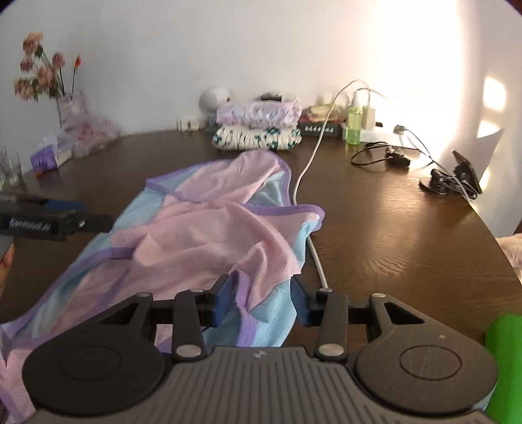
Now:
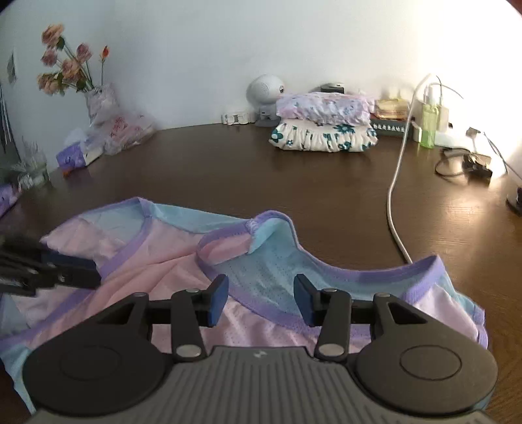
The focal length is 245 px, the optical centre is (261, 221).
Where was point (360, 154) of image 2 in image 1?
[287, 152]
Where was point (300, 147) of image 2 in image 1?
[236, 147]
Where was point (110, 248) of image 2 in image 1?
hidden
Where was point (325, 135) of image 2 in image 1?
[255, 137]
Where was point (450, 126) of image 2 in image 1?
[379, 125]
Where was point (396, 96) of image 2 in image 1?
[329, 102]
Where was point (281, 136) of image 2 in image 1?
[220, 139]
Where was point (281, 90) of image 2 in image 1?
[228, 100]
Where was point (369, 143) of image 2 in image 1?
[294, 142]
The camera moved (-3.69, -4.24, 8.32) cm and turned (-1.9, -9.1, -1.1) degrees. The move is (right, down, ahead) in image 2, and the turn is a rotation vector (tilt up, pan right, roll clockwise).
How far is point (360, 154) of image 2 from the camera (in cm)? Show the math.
Match in image 1: (287, 152)
Lens distortion: too large to triangulate
Depth by eye ≈ 37.0 cm
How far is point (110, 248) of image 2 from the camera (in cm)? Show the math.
Match in image 1: hidden, so can't triangulate
Depth by eye ≈ 24.1 cm
